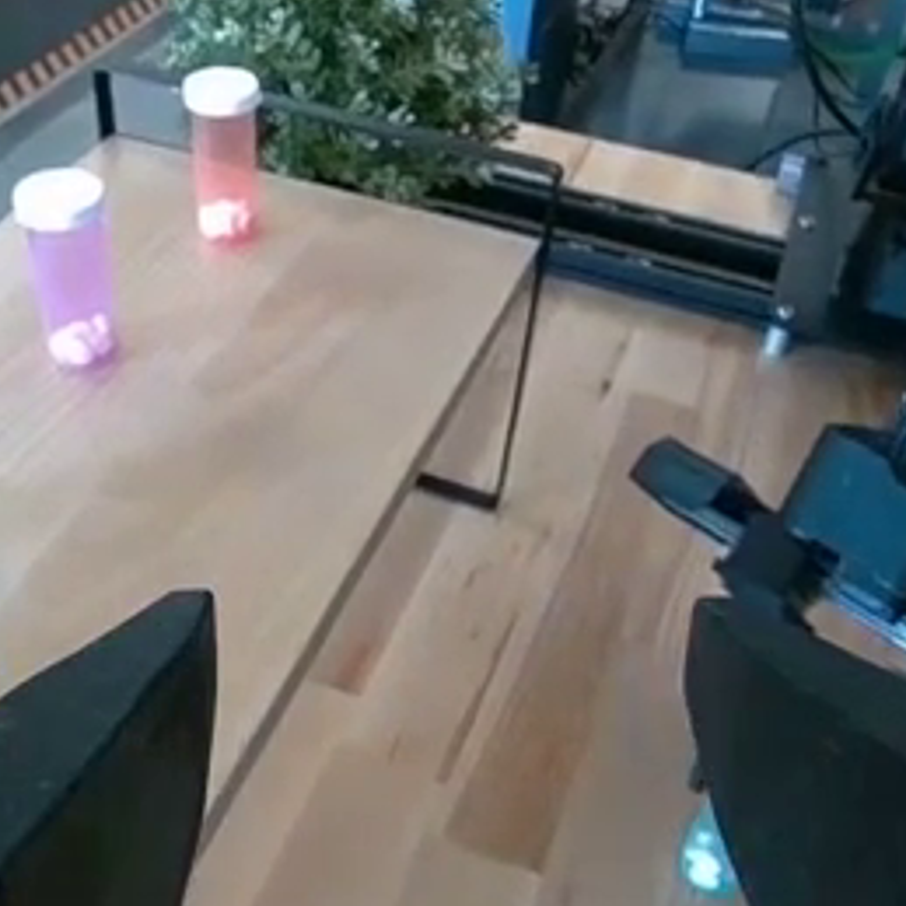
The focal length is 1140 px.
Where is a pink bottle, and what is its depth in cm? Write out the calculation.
Location: (218, 89)
Edges: (222, 68), (222, 243)
Size in the image = 243 - 68 = 175 px
Actual size: about 6.6 cm
Distance from the camera = focal length * actual size / size in the image = 1140 * 6.6 / 175 = 43.0 cm
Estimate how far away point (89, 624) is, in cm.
30.1
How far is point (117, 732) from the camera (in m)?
0.075
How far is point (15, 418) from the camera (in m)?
0.359
